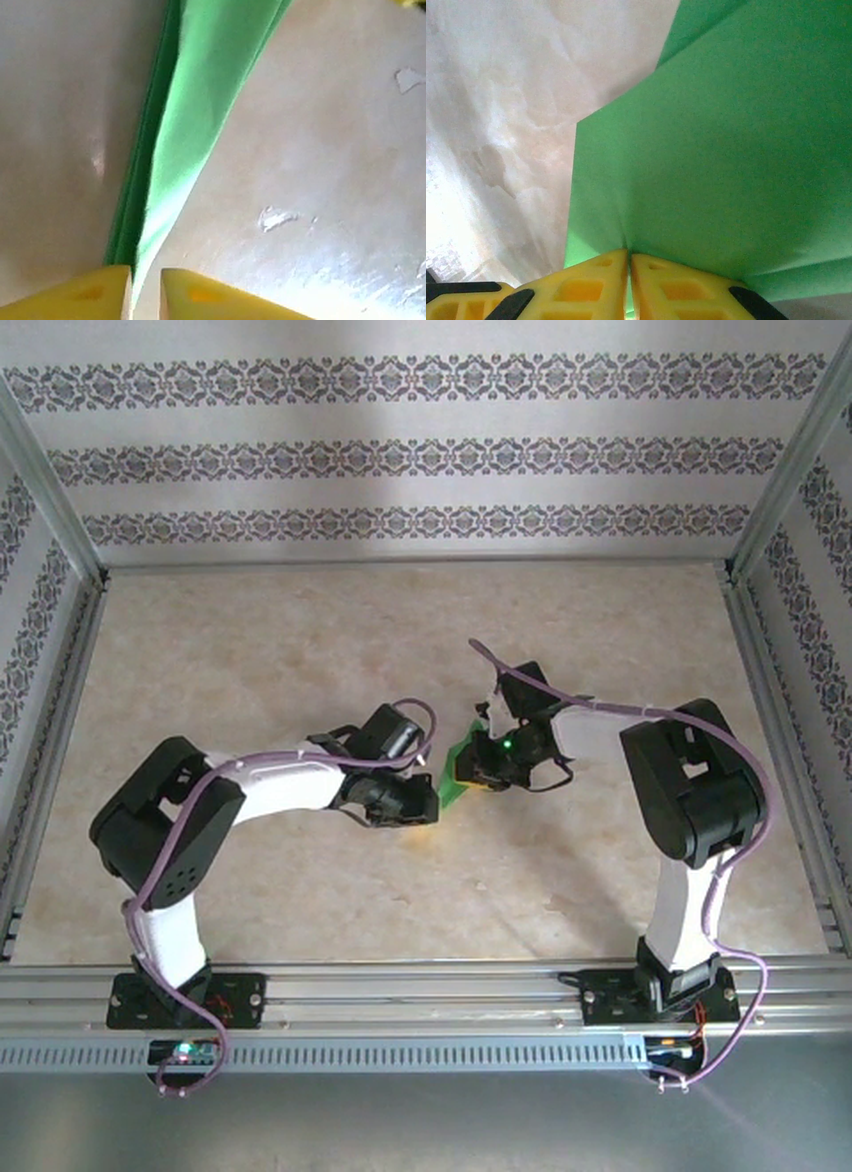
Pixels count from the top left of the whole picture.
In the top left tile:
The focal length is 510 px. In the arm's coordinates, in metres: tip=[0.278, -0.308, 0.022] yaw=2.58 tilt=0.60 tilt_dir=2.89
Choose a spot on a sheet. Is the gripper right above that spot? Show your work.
Sheet: pixel (219, 34)
Going straight down, the gripper lands at: (126, 272)
Error right in the image ≈ 0.018 m
Error up in the image ≈ 0.045 m
Image right, in the arm's axes = (cos(yaw), sin(yaw)) = (cos(2.58), sin(2.58)) = (-0.846, 0.533)
Image up, in the arm's axes = (-sin(yaw), cos(yaw)) = (-0.533, -0.846)
Move = error right · image right + error up · image up = 0.018 · (-0.846, 0.533) + 0.045 · (-0.533, -0.846) = (-0.039, -0.028) m
New position = tip + move = (0.278, -0.308) + (-0.039, -0.028) = (0.239, -0.336) m
Distance to move = √((-0.039)² + (-0.028)²) = 0.048 m
Lined up (within 0.02 m)? 0.048 ≥ 0.02, so no
